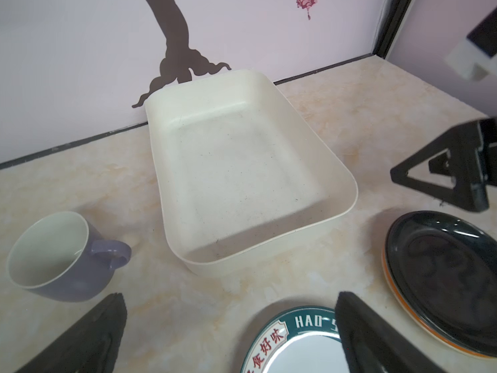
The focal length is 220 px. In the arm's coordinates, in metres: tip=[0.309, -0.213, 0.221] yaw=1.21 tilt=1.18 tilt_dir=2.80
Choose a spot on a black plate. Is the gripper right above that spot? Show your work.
Black plate: at (464, 285)
Spot straight below the gripper: (236, 358)
Gap right in the image ≈ 0.272 m
Gap up in the image ≈ 0.057 m
Image right, in the arm's axes = (cos(yaw), sin(yaw)) = (cos(1.21), sin(1.21)) = (0.353, 0.936)
Image up, in the arm's axes = (-sin(yaw), cos(yaw)) = (-0.936, 0.353)
Move = gap right · image right + gap up · image up = 0.272 · (0.353, 0.936) + 0.057 · (-0.936, 0.353) = (0.043, 0.275) m
Goal = tip + move = (0.309, -0.213) + (0.043, 0.275) = (0.352, 0.062) m
Length of the move = √(0.043² + 0.275²) = 0.278 m
Lined up (within 0.02 m)? 0.278 ≥ 0.02, so no
